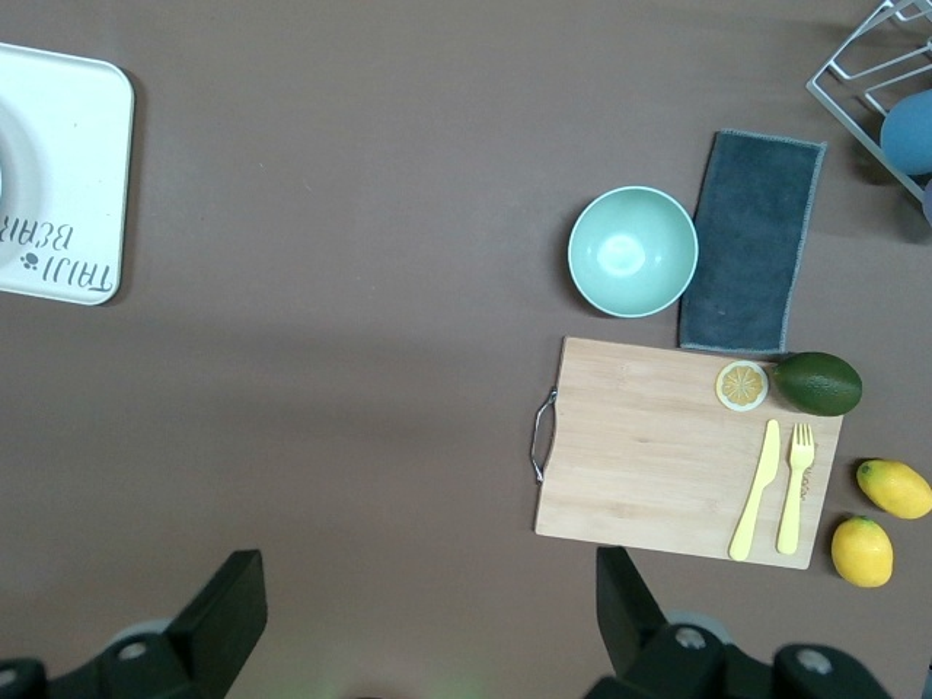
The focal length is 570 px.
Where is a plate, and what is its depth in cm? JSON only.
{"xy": [66, 105], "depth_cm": 61.2}
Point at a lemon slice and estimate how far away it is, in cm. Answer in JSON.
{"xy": [743, 385], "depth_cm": 62.9}
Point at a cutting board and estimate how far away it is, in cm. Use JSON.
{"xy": [648, 469], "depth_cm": 64.6}
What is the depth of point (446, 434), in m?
0.655
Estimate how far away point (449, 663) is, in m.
0.694
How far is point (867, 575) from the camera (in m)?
0.627
